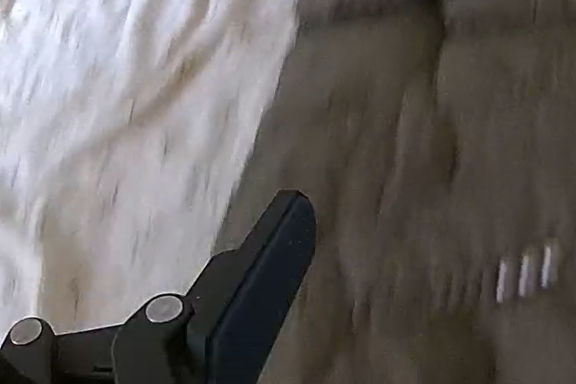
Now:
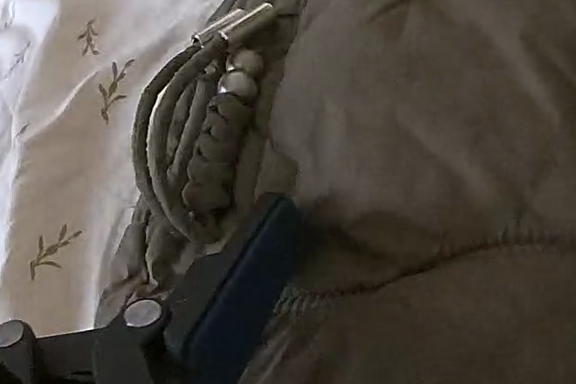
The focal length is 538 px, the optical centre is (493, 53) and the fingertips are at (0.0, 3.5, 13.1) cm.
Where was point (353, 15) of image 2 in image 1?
[295, 349]
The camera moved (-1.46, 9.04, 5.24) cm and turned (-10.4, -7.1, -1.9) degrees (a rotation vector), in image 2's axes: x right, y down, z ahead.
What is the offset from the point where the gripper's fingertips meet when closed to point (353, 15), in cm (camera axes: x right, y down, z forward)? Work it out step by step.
Match in image 1: (295, 349)
Lens distortion: too large to triangulate
Depth ≈ 14.6 cm
Right of the camera = (x - centre x) · depth / focal length = (353 - 493) · 14.6 / 538 = -3.8 cm
Down from the camera = (y - centre y) · depth / focal length = (15 - 53) · 14.6 / 538 = -1.0 cm
From the fingertips = (right, down, depth) - fingertips = (-3.8, -1.0, 14.6) - (0.0, 3.5, 13.1) = (-3.8, -4.5, 1.5) cm
Is that point where the fingertips would close? no
